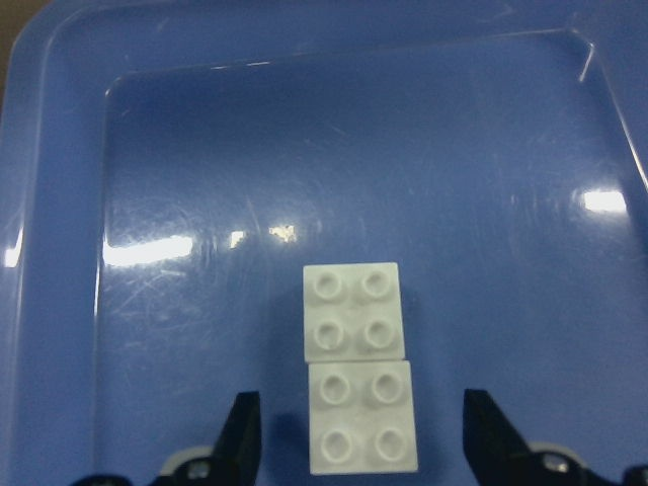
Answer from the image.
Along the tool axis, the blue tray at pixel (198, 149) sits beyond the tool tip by 5.0 centimetres.
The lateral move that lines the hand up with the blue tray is 6.6 centimetres to the left.
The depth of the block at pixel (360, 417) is 14.9 centimetres.
